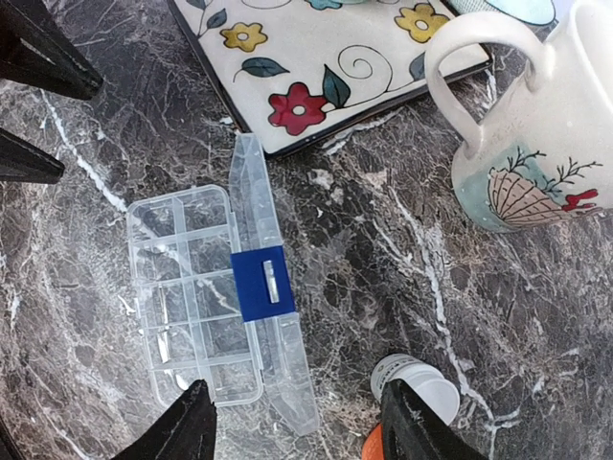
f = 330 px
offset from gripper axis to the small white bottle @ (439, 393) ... right: 64 millimeters and down: 34 millimeters
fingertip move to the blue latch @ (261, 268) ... left: 13 millimeters, up: 25 millimeters and forward: 36 millimeters
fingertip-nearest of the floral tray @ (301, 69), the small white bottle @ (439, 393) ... the small white bottle
